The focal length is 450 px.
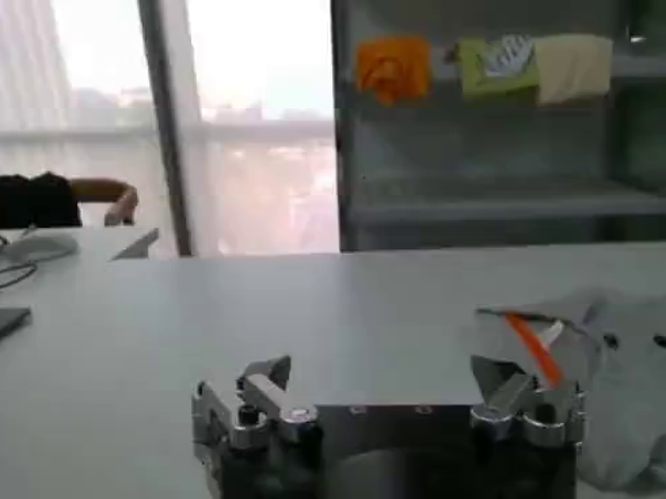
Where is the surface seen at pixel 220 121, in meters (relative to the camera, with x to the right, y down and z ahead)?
(-0.437, -0.499, 1.774)

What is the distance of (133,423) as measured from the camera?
342 millimetres

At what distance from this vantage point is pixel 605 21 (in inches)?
55.41

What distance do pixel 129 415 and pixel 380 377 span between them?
0.20 meters

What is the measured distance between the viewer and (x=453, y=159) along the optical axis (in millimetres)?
1541

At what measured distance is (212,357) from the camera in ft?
1.40

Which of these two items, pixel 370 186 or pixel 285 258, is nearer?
pixel 285 258

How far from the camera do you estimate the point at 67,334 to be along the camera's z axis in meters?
0.48

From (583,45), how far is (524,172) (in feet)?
1.72

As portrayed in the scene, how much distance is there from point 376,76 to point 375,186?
0.42m

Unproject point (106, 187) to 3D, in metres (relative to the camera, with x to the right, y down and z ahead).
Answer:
(-0.845, -0.230, 1.713)

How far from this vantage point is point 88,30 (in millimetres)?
1737

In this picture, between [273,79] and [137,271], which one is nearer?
[137,271]

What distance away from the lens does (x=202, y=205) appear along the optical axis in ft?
6.19

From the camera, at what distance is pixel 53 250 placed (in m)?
0.74

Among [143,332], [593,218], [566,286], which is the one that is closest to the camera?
[143,332]

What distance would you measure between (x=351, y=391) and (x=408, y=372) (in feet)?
0.18

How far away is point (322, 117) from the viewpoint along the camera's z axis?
5.649 feet

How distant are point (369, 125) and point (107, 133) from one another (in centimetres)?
108.6

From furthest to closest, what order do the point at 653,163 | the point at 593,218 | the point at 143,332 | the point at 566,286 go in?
the point at 593,218 → the point at 653,163 → the point at 566,286 → the point at 143,332

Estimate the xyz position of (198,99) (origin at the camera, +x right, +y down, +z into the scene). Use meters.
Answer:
(-0.516, -0.578, 1.757)

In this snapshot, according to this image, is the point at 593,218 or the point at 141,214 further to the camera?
the point at 141,214

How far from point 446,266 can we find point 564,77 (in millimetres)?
783
